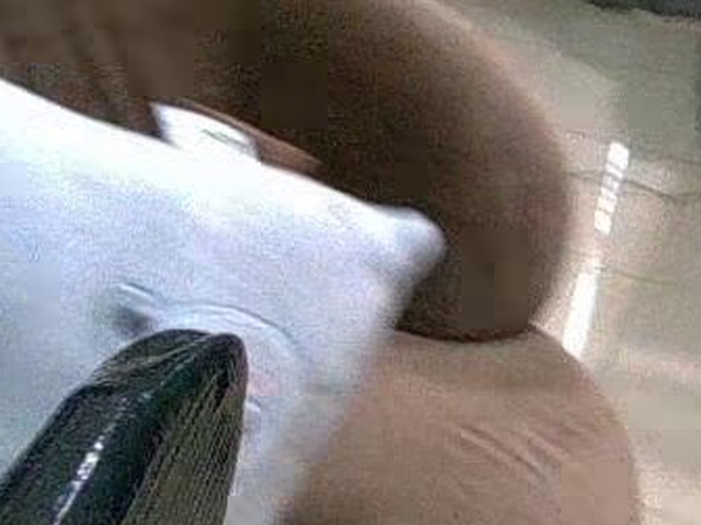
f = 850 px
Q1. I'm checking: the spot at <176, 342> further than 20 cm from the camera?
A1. no

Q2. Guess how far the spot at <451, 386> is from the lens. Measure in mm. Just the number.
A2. 699

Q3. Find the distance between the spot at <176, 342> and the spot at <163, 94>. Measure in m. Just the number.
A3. 0.66

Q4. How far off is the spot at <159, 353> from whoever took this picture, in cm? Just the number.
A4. 9

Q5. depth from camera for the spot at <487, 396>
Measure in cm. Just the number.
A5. 69

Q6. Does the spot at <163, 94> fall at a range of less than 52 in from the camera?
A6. yes

